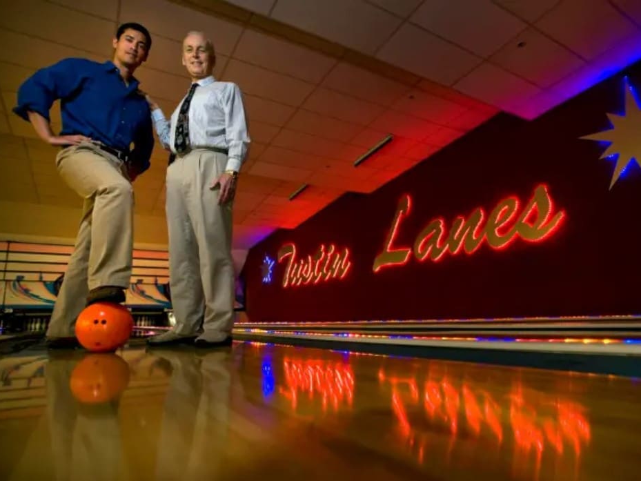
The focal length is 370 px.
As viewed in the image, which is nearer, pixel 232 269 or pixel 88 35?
pixel 232 269

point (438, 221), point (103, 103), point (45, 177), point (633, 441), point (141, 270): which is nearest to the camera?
point (633, 441)

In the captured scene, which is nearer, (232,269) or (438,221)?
(232,269)

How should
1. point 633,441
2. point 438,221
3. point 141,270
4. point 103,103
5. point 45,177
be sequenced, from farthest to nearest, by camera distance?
point 141,270, point 45,177, point 438,221, point 103,103, point 633,441

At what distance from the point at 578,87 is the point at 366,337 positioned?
3.80m

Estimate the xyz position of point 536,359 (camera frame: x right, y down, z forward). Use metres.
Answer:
(0.79, 0.43, 1.37)

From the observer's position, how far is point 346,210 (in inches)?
308

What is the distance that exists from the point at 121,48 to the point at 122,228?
34.2 inches

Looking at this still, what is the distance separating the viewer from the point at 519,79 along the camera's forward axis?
3895 mm

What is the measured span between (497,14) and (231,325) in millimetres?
3262

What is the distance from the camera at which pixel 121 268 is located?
1.42m

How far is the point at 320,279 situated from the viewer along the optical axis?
8.19 m

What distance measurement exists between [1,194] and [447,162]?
866 cm

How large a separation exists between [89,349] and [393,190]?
5.77 metres

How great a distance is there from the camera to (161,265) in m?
10.4

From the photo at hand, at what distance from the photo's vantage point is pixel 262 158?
5814mm

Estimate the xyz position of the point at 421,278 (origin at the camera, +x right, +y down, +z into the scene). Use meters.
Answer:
(1.51, 0.57, 5.54)

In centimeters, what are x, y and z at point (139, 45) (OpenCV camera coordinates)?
(-83, -90, 170)

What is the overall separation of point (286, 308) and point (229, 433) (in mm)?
9104

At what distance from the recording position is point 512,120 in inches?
186

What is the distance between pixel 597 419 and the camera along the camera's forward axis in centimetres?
53

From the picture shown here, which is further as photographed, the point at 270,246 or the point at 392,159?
the point at 270,246

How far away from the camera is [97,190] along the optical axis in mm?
1469
